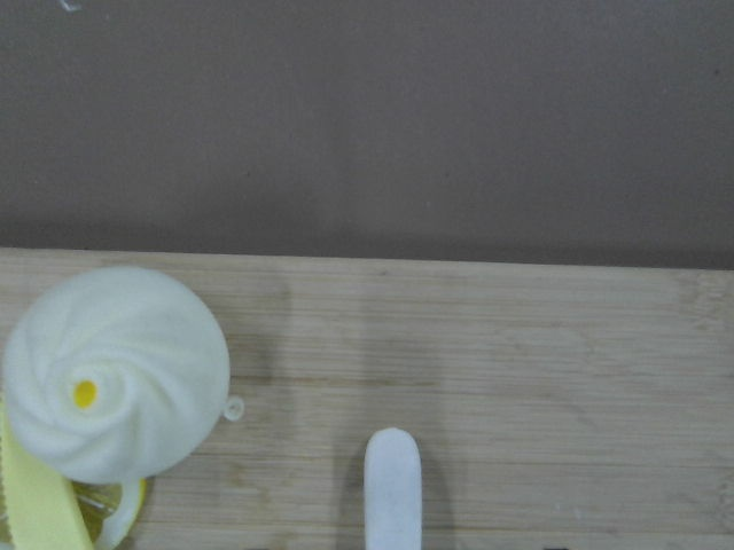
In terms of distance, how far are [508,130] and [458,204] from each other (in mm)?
30

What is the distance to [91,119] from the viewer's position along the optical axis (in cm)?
17.7

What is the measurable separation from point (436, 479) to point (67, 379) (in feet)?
0.36

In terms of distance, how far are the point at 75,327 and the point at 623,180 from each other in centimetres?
17.4

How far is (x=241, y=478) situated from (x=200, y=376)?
0.156 feet

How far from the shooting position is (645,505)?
0.17m

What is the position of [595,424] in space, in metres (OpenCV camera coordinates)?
(0.073, 0.047, 0.171)

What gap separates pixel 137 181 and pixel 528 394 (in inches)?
5.76

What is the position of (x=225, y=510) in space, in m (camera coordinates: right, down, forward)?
(-0.045, 0.074, 0.170)

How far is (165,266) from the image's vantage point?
166 millimetres

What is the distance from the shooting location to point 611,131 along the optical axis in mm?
182

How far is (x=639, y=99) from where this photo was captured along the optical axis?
18.2 centimetres

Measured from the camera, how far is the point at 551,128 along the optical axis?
7.15 inches

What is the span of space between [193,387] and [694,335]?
0.15m

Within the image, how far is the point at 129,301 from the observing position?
0.446ft

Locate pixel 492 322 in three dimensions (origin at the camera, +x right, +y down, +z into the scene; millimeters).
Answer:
(40, 14, 169)

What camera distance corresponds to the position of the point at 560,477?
6.77 inches

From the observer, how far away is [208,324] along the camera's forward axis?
0.482 ft
